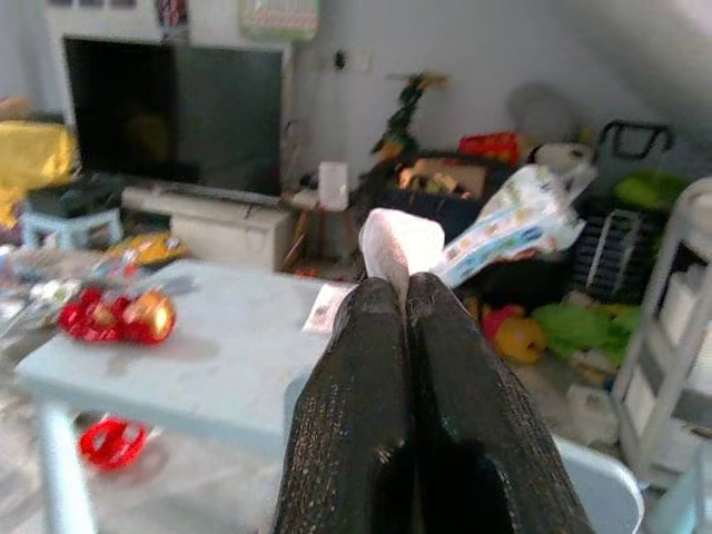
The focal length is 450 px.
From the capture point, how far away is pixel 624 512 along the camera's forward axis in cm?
43.8

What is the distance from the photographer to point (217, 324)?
3.027ft

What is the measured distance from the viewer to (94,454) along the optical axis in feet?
3.552

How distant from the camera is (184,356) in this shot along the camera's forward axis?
2.713 ft

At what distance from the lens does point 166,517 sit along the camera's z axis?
1003 mm

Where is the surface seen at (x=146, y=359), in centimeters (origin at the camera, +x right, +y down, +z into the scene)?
(-38.0, 17.9, 80.9)

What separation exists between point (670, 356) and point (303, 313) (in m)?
0.919

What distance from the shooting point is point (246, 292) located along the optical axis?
105.4cm

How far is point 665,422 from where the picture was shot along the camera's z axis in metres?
1.113

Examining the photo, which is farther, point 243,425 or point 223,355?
point 223,355

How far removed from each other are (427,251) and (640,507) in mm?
481

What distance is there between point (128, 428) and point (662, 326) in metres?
1.458

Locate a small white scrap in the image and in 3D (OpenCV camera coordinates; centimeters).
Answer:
(398, 241), at (0.9, -0.4, 10.2)

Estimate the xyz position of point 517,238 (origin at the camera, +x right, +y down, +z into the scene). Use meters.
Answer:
(0.429, -0.058, 1.217)

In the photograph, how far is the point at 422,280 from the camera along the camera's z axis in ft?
0.289

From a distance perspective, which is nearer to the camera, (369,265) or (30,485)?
(369,265)

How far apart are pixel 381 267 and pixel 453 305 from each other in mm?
24

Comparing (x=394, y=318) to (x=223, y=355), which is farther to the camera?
(x=223, y=355)
